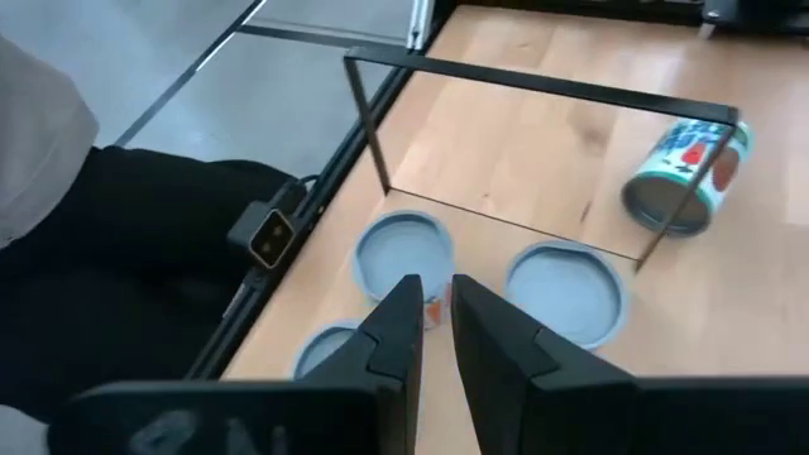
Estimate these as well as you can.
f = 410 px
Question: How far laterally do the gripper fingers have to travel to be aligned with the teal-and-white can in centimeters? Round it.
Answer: The TCP must translate sideways to align with the teal-and-white can, by 19 centimetres right.

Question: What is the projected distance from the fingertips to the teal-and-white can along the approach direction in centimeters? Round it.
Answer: Counting only the direction the gripper points, the teal-and-white can is ahead of the jaw tips by 21 centimetres.

